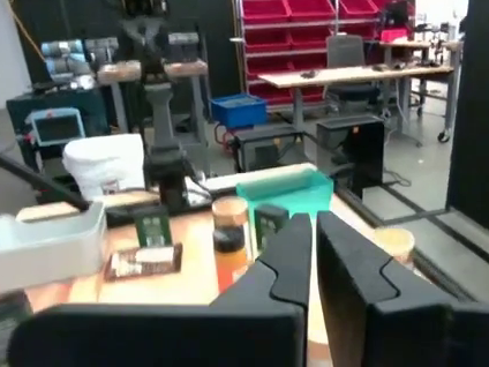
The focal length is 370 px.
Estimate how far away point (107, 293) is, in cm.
58.1
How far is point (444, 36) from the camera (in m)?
3.86
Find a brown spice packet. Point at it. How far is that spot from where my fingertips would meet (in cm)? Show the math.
Where the fingertips would meet: pixel (312, 224), depth ≈ 10.9 cm
Brown spice packet: pixel (138, 262), depth ≈ 64.0 cm
Ahead = object depth - fingertip depth = 64.0 - 10.9 = 53.1 cm
Right of the fingertips ≈ -24.6 cm
Down from the fingertips ≈ 15.7 cm
Distance = sqrt(ahead^2 + right^2 + down^2) = sqrt(53.1^2 + (-24.6)^2 + 15.7^2) = 60.6 cm
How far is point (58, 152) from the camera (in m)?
2.45
